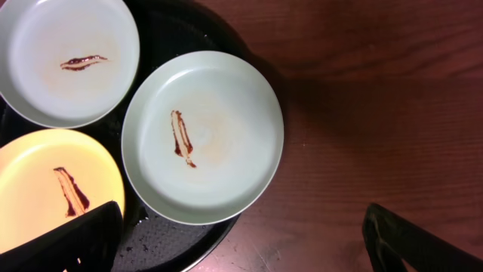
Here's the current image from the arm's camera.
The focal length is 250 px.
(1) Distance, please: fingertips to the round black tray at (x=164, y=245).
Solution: 21.7cm
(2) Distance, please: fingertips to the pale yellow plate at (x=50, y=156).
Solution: 30.2cm
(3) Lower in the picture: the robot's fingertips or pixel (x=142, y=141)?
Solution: the robot's fingertips
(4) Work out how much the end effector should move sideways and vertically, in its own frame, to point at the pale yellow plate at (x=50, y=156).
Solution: left by 22.9cm, down by 7.4cm
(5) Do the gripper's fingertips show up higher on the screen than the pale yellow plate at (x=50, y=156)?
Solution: no
